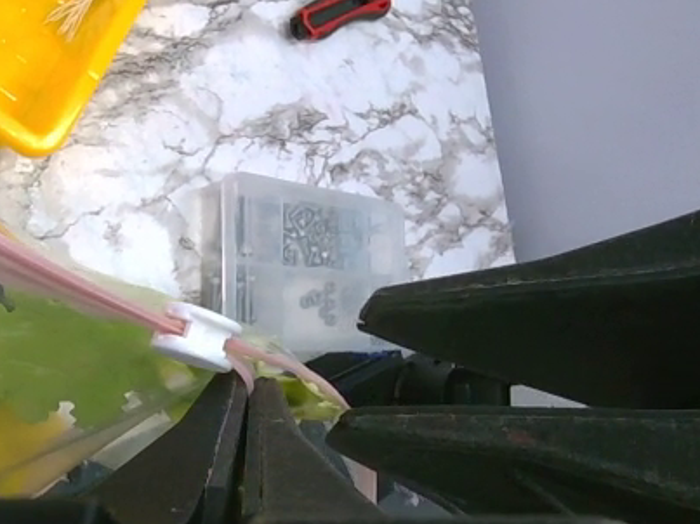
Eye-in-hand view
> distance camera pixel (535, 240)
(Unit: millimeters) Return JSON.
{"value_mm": 889}
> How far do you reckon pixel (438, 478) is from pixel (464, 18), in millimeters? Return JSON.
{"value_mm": 775}
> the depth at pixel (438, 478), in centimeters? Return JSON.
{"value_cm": 13.9}
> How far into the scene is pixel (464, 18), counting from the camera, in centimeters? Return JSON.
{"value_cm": 83.2}
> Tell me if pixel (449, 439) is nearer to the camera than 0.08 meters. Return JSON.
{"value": false}
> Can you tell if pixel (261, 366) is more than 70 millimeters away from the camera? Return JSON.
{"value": true}
